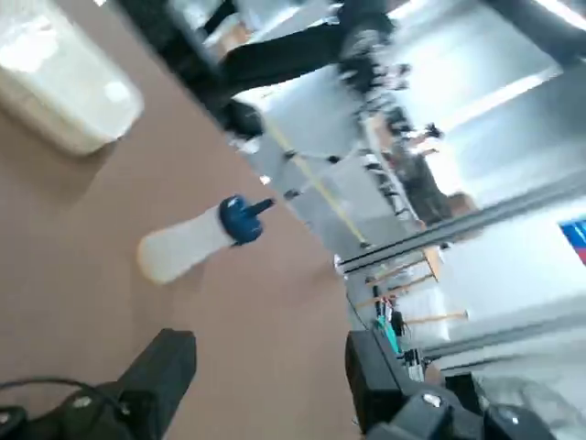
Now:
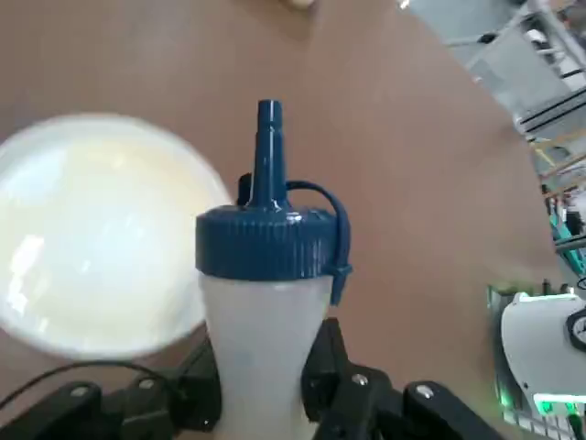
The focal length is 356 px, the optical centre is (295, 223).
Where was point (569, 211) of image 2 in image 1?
[393, 310]
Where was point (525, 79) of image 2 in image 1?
[361, 197]
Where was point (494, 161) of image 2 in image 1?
[307, 313]
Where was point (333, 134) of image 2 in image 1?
[80, 328]
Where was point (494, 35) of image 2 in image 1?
[339, 158]
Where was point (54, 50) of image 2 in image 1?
out of view
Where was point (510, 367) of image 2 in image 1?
out of view
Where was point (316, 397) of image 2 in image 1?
moved
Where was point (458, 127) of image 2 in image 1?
[271, 281]
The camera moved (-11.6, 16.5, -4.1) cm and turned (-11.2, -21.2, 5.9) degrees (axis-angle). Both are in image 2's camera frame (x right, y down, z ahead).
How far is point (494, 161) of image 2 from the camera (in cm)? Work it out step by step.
Same point in image 1: (307, 313)
Lens distortion: small
Without the rotation = (307, 313) rotated by (11.2, 21.2, -5.9) degrees = (451, 237)
Parallax in y = 237 - 161 = 76 px
Pixels from centre = 237 - 223 = 14 px
Depth = (focal length * move down - pixels from centre * move ahead) / parallax = (356 * 16.5 - 14 * (-4.1)) / 76 = (5874 - (-57.4)) / 76 = 5931.4 / 76 = 78.0 cm
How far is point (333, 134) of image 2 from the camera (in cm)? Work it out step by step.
Same point in image 1: (80, 328)
Lens distortion: small
Without the rotation = (80, 328) rotated by (11.2, 21.2, -5.9) degrees = (244, 259)
Parallax in y = 259 - 134 = 125 px
Pixels from centre = 259 - 223 = 36 px
Depth = (focal length * move down - pixels from centre * move ahead) / parallax = (356 * 16.5 - 36 * (-4.1)) / 125 = (5874 - (-147.6)) / 125 = 6021.6 / 125 = 48.2 cm
